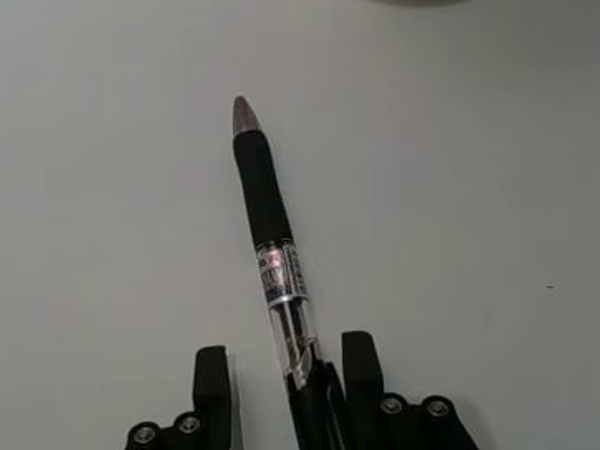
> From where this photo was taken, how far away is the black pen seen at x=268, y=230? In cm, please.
~17.9 centimeters.
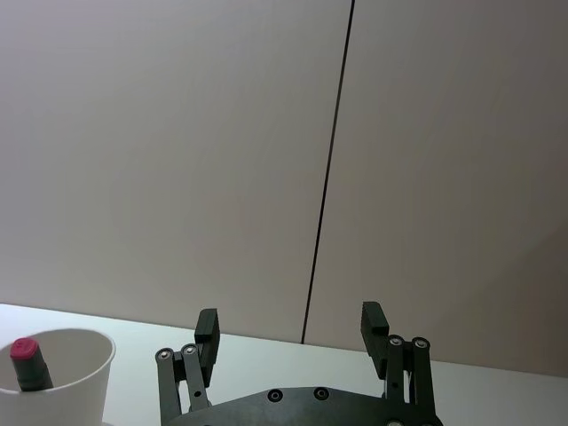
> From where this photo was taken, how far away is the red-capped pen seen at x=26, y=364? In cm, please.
~22.3 centimeters.
